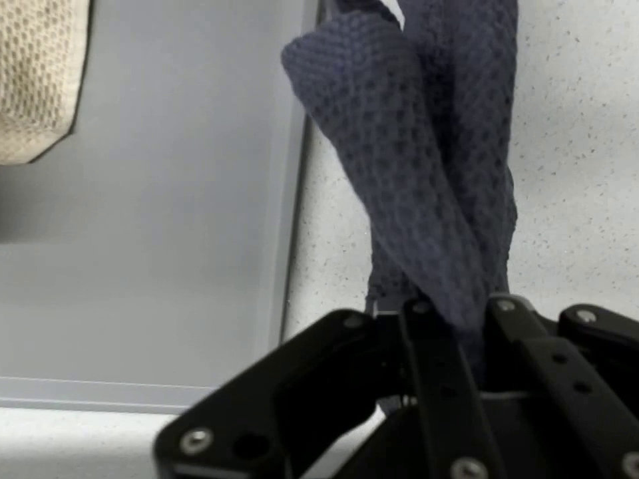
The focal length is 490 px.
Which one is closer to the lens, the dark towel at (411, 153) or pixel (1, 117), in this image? dark towel at (411, 153)
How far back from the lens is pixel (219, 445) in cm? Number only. 8.5
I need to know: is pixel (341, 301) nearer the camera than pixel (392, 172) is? no
